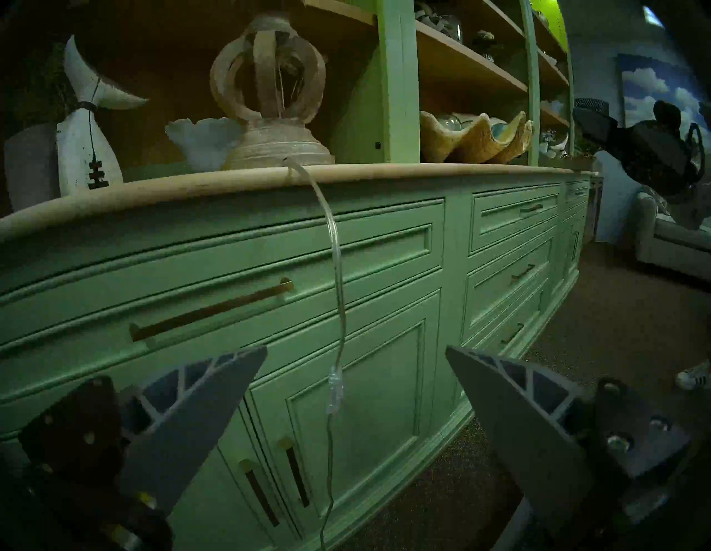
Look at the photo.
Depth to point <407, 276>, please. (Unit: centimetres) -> Depth: 46.3 cm.
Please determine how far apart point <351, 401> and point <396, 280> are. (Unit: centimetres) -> Best guess: 21.9 cm.
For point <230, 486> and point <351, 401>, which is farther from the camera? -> point <351, 401>
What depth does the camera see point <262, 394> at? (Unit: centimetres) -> It's roughly 32.8 cm from the lens.
